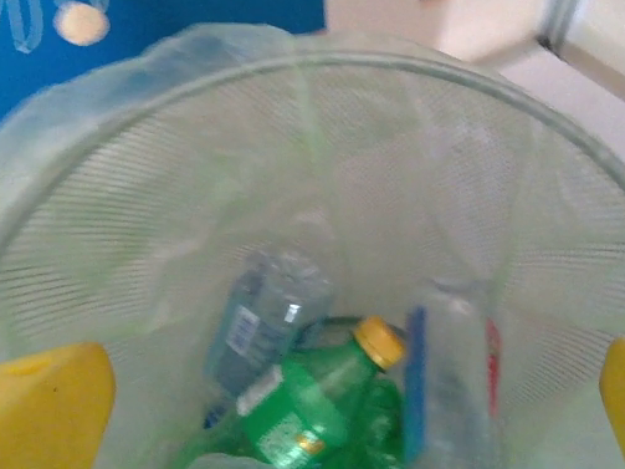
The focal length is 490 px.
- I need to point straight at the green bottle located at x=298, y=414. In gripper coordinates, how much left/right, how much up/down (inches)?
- left: 1.1 inches, down: 6.1 inches
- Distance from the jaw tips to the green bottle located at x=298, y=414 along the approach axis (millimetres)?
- 115 millimetres
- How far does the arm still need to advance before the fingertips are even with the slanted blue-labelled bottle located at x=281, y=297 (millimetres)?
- 175 millimetres
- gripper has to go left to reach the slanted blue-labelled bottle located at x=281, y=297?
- yes
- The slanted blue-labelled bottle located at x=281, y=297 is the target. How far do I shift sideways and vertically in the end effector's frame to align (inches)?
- left: 1.7 inches, down: 4.9 inches
